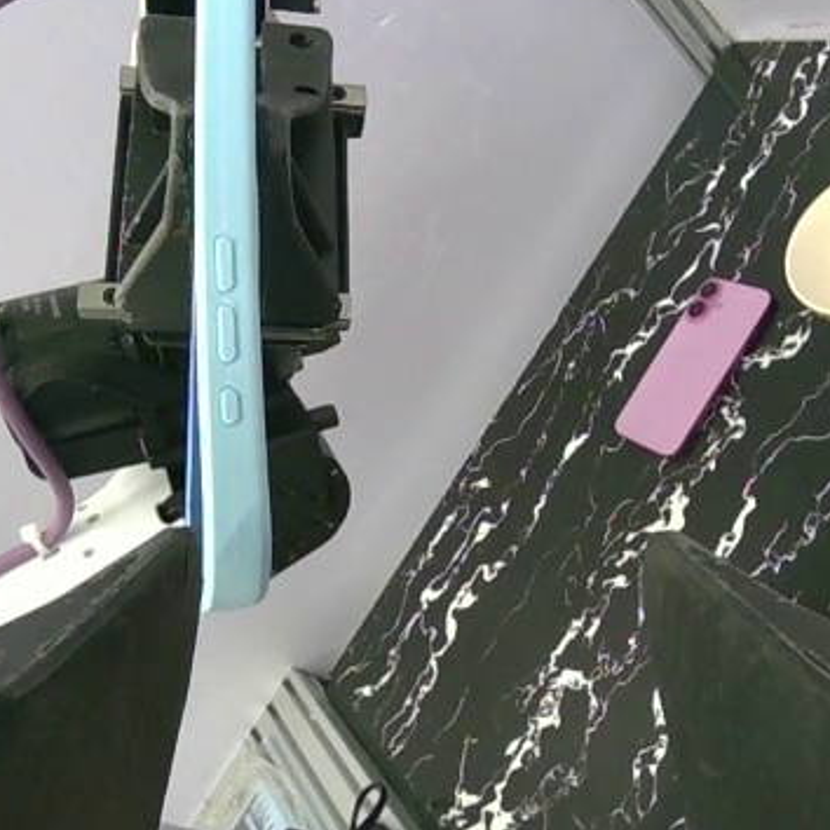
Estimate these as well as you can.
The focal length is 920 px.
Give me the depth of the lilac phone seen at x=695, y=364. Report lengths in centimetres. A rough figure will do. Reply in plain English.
In camera coordinates, the lilac phone seen at x=695, y=364 has a depth of 71 cm.
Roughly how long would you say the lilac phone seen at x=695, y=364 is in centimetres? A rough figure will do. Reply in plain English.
End to end, the lilac phone seen at x=695, y=364 spans about 15 cm.
